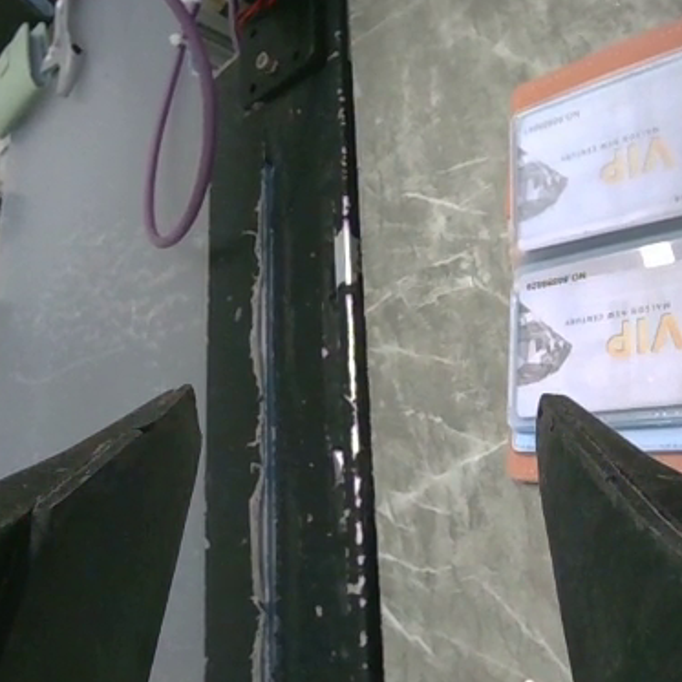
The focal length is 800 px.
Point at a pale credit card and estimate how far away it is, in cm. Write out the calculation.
Location: (639, 317)
Edge pixels: (629, 250), (643, 408)
Size in pixels = √((643 - 629)² + (408 - 250)²) = 159 px
True size ≈ 5.4 cm
Distance = focal length · true size / size in pixels = 800 · 5.4 / 159 = 27.2 cm
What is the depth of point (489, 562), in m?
0.29
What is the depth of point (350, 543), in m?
0.35
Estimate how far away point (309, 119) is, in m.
0.44
